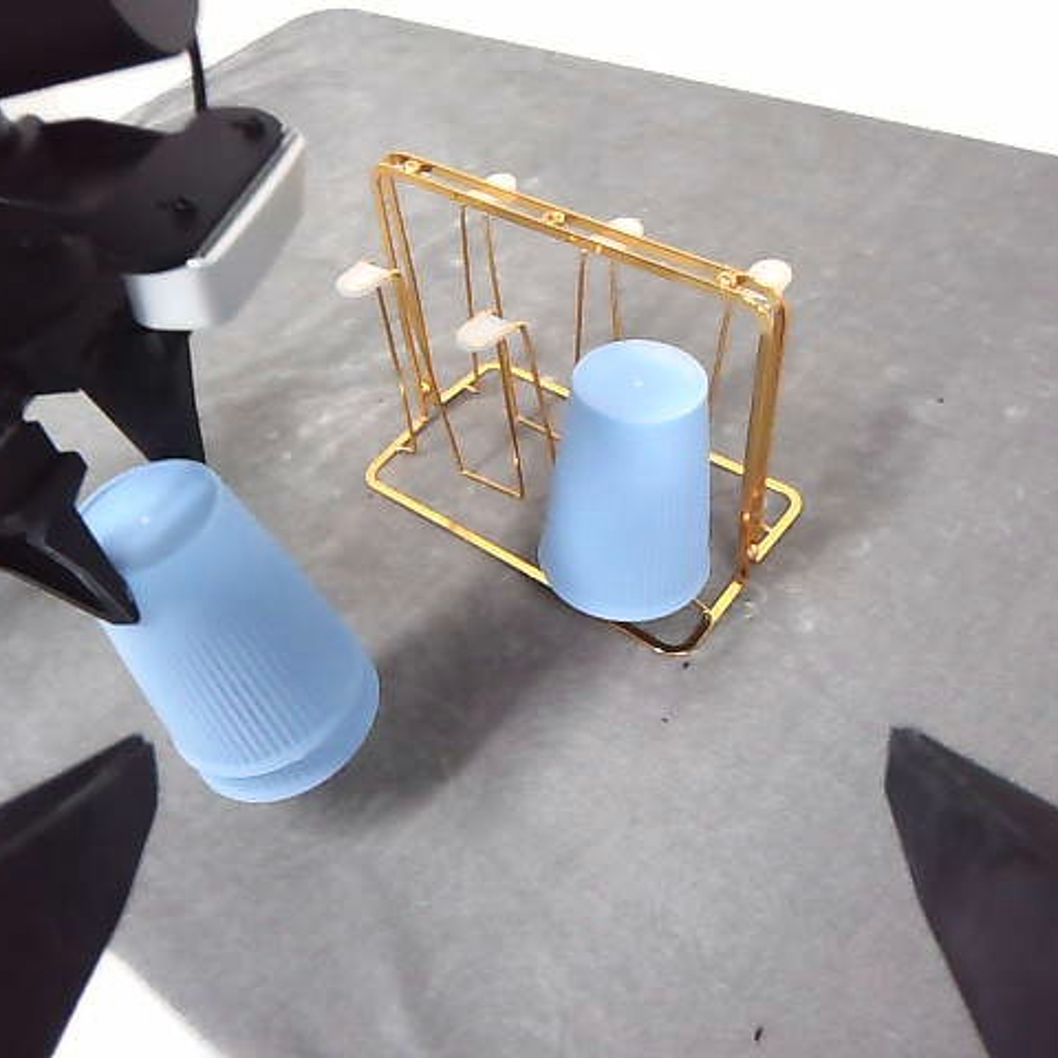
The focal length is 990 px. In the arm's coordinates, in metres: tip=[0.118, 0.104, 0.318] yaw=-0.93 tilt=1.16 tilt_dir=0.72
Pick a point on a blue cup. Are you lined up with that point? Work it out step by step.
Blue cup: pixel (261, 682)
Spot straight below the gripper: below the image
Gap right in the image: about -0.122 m
Gap up in the image: about 0.147 m
Image right, in the arm's axes = (cos(yaw), sin(yaw)) = (cos(-0.93), sin(-0.93)) = (0.598, -0.802)
Image up, in the arm's axes = (-sin(yaw), cos(yaw)) = (0.802, 0.598)
Move = gap right * image right + gap up * image up = -0.122 * (0.598, -0.802) + 0.147 * (0.802, 0.598) = (0.045, 0.186) m
Target = tip + move = (0.118, 0.104) + (0.045, 0.186) = (0.163, 0.290) m
Distance to move = sqrt(0.045^2 + 0.186^2) = 0.191 m
Lined up (within 0.02 m)? 0.191 >= 0.02, so no
